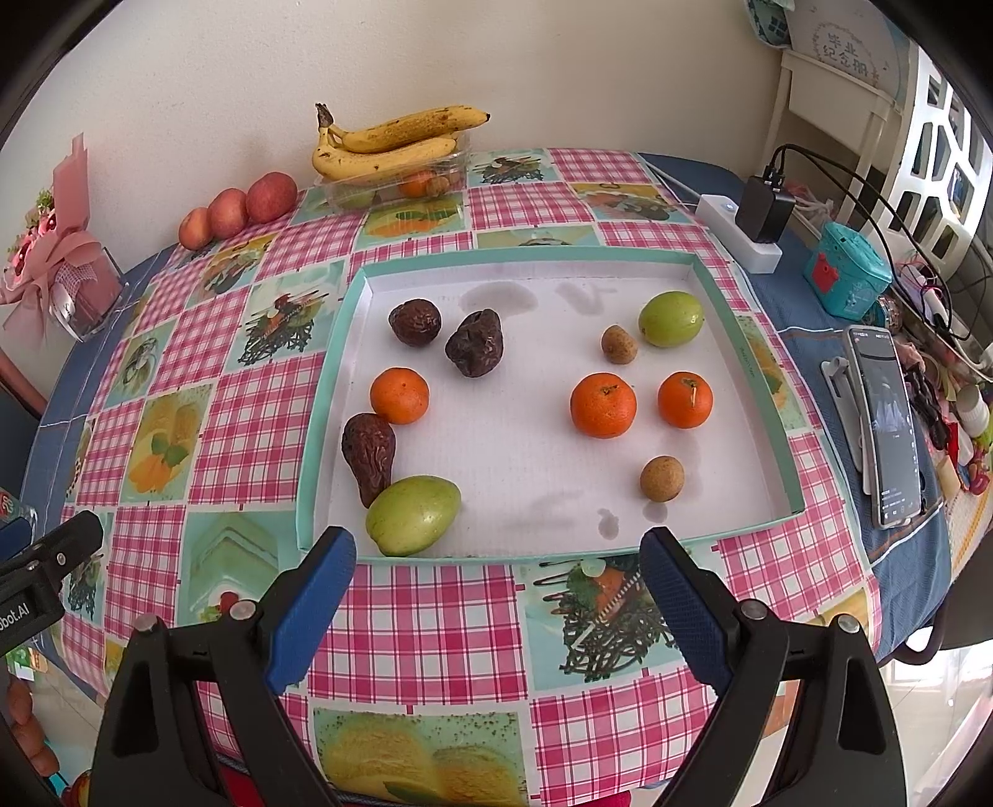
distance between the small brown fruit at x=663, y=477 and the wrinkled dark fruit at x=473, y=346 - 14 cm
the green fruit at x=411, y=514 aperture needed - 5 cm
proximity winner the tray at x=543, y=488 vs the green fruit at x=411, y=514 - the green fruit
